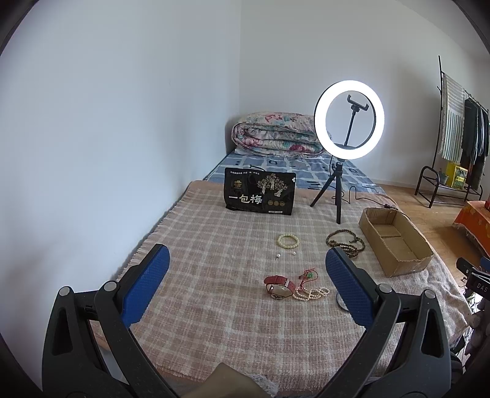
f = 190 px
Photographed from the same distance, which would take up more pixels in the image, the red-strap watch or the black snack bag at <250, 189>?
the black snack bag
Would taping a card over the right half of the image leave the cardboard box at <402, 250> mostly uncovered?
no
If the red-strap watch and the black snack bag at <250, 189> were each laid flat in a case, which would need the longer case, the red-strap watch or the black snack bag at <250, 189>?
the black snack bag
